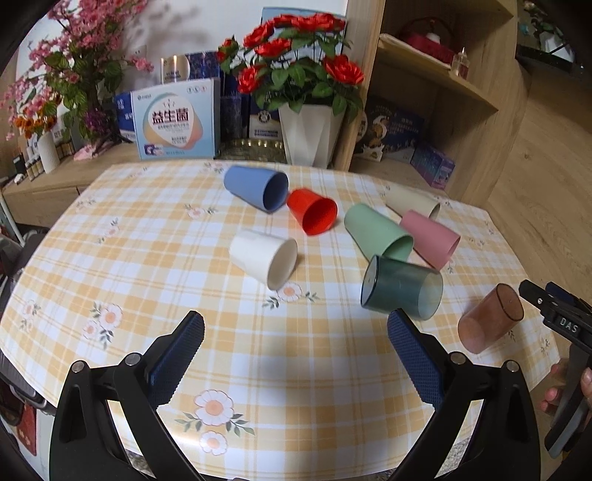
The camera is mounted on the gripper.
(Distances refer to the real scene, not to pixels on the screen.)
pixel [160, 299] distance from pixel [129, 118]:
33 inches
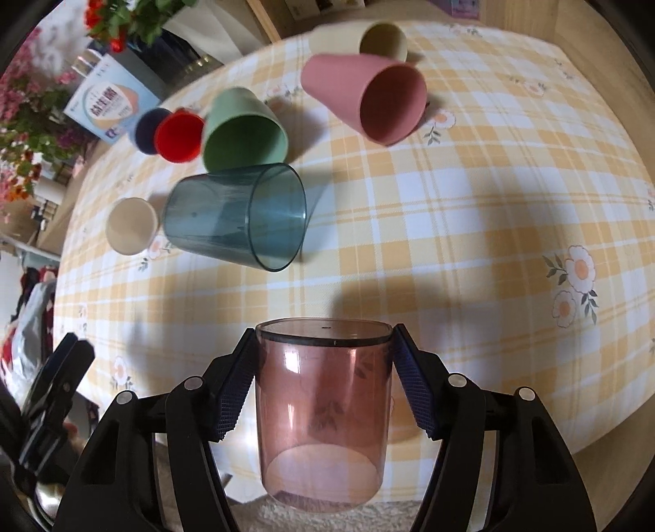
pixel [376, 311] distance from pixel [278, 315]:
3 inches
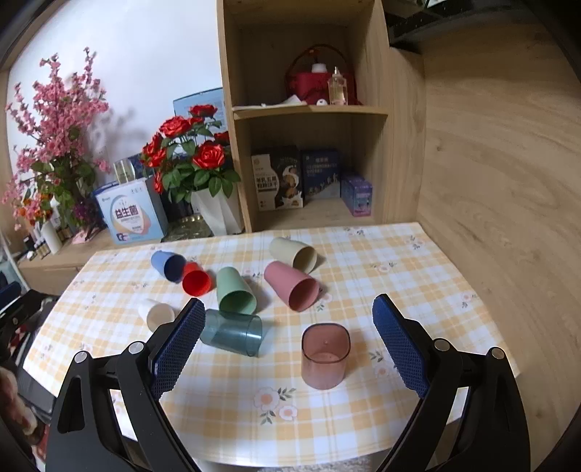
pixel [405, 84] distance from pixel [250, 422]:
31 inches
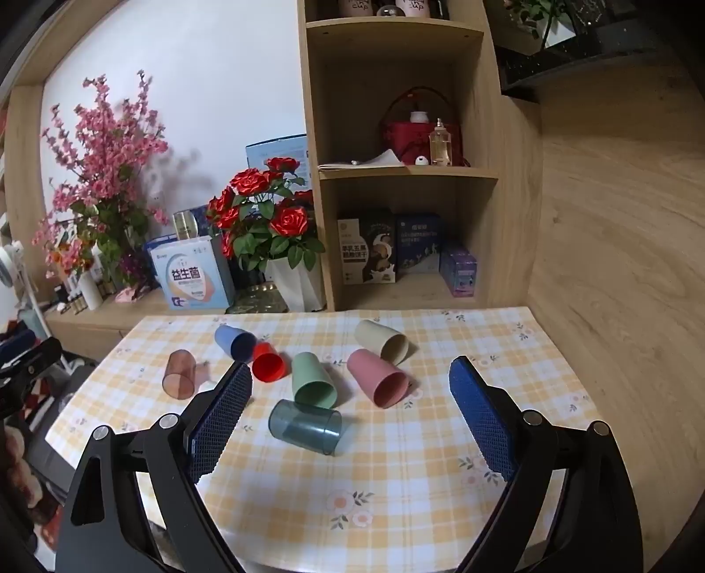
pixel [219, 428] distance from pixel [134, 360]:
29 inches
